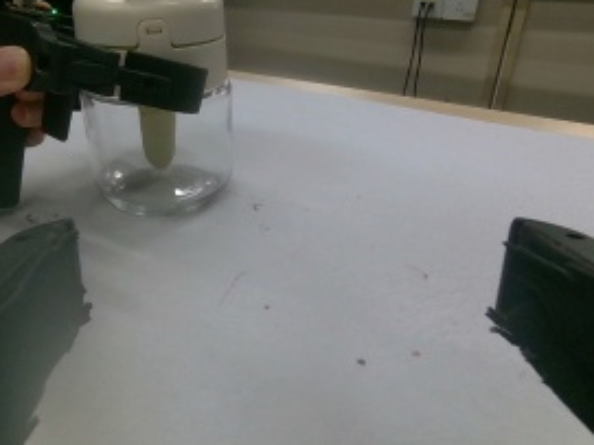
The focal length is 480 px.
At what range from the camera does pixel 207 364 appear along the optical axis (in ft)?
0.588

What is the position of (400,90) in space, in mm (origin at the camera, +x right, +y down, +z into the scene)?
(318, -413, 1522)

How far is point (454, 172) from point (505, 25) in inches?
47.47

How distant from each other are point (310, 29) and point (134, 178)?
4.706ft

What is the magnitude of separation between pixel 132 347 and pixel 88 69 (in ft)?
0.393

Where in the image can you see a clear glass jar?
(161, 161)

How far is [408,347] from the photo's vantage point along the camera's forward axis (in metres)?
0.194

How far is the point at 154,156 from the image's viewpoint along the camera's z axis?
0.249m

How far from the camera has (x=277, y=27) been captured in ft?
5.216

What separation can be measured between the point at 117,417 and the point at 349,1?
1510mm

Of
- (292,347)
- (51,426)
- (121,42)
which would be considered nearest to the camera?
(51,426)

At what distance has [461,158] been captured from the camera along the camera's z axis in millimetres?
352

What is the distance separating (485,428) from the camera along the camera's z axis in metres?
0.165

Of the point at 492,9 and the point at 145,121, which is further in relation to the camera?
the point at 492,9

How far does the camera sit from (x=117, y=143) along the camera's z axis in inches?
9.64

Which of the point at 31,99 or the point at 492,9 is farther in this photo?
the point at 492,9

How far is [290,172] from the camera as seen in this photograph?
0.324 metres

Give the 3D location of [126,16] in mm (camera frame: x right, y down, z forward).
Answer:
(-79, -95, 209)
